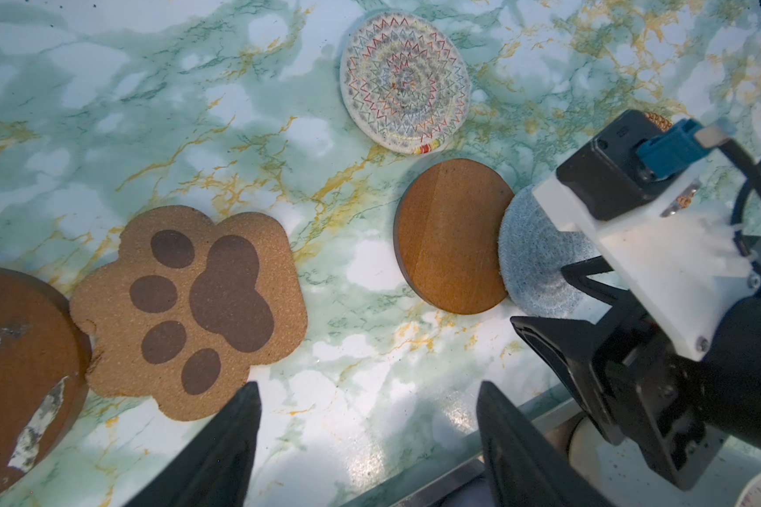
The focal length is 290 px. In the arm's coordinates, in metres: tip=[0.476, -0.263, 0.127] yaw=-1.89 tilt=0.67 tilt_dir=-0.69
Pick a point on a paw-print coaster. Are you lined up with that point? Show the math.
Paw-print coaster: pixel (192, 311)
Where the gripper would land, going straight down: (318, 334)
Gap right in the picture ≈ -0.077 m
Gap up in the picture ≈ 0.017 m
Picture right, in the arm's axes = (cos(yaw), sin(yaw)) = (cos(-1.89), sin(-1.89)) = (-0.314, -0.949)
Picture up, in the arm's axes = (-sin(yaw), cos(yaw)) = (0.949, -0.314)
Move = gap right * picture right + gap up * picture up = -0.077 * (-0.314, -0.949) + 0.017 * (0.949, -0.314) = (0.040, 0.068) m
New position = tip + move = (0.476, -0.263) + (0.040, 0.068) = (0.516, -0.195) m
Distance to move = sqrt(0.040^2 + 0.068^2) = 0.079 m
Lined up (within 0.02 m)? 0.079 >= 0.02, so no
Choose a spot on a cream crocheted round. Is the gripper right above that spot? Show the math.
Cream crocheted round: pixel (404, 81)
Where the gripper would land, going straight down: (318, 334)
Gap right in the picture ≈ 0.061 m
Gap up in the picture ≈ 0.177 m
Picture right, in the arm's axes = (cos(yaw), sin(yaw)) = (cos(-1.89), sin(-1.89)) = (-0.314, -0.949)
Picture up, in the arm's axes = (-sin(yaw), cos(yaw)) = (0.949, -0.314)
Move = gap right * picture right + gap up * picture up = 0.061 * (-0.314, -0.949) + 0.177 * (0.949, -0.314) = (0.149, -0.113) m
New position = tip + move = (0.476, -0.263) + (0.149, -0.113) = (0.625, -0.376) m
Distance to move = sqrt(0.149^2 + (-0.113)^2) = 0.187 m
Lined up (within 0.02 m)? 0.187 >= 0.02, so no
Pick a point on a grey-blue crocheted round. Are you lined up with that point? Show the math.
Grey-blue crocheted round: pixel (534, 256)
Where the gripper would land, going straight down: (318, 334)
Gap right in the picture ≈ 0.163 m
Gap up in the picture ≈ 0.051 m
Picture right, in the arm's axes = (cos(yaw), sin(yaw)) = (cos(-1.89), sin(-1.89)) = (-0.314, -0.949)
Picture up, in the arm's axes = (-sin(yaw), cos(yaw)) = (0.949, -0.314)
Move = gap right * picture right + gap up * picture up = 0.163 * (-0.314, -0.949) + 0.051 * (0.949, -0.314) = (-0.003, -0.171) m
New position = tip + move = (0.476, -0.263) + (-0.003, -0.171) = (0.473, -0.434) m
Distance to move = sqrt((-0.003)^2 + (-0.171)^2) = 0.171 m
Lined up (within 0.02 m)? 0.171 >= 0.02, so no
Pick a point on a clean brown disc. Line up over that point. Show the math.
Clean brown disc: pixel (446, 239)
Where the gripper would land, going straight down: (318, 334)
Gap right in the picture ≈ 0.092 m
Gap up in the picture ≈ 0.063 m
Picture right, in the arm's axes = (cos(yaw), sin(yaw)) = (cos(-1.89), sin(-1.89)) = (-0.314, -0.949)
Picture up, in the arm's axes = (-sin(yaw), cos(yaw)) = (0.949, -0.314)
Move = gap right * picture right + gap up * picture up = 0.092 * (-0.314, -0.949) + 0.063 * (0.949, -0.314) = (0.031, -0.107) m
New position = tip + move = (0.476, -0.263) + (0.031, -0.107) = (0.507, -0.370) m
Distance to move = sqrt(0.031^2 + (-0.107)^2) = 0.111 m
Lined up already (within 0.02 m)? 0.111 >= 0.02, so no
